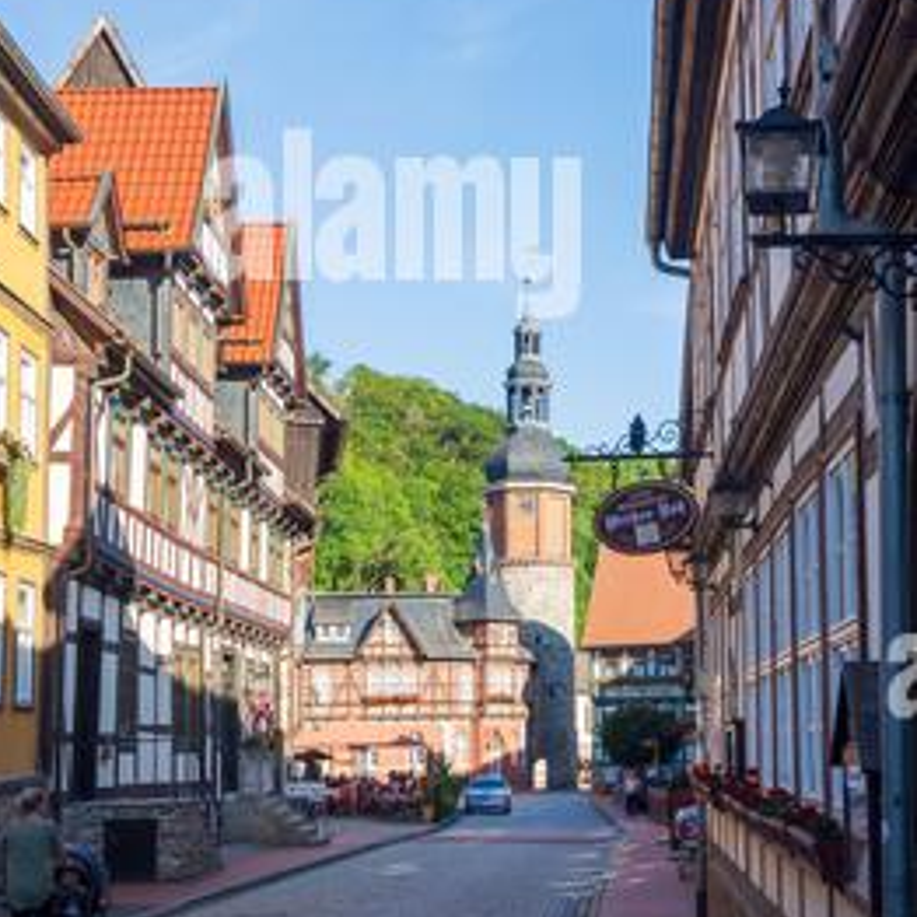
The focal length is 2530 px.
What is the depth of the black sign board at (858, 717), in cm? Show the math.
Edges: (862, 659), (862, 772)
Physical span ~ 37.9 cm
Span in the image = 772 - 659 = 113 px
Depth = focal length * physical span / span in the image = 2530 * 37.9 / 113 = 848.6 cm
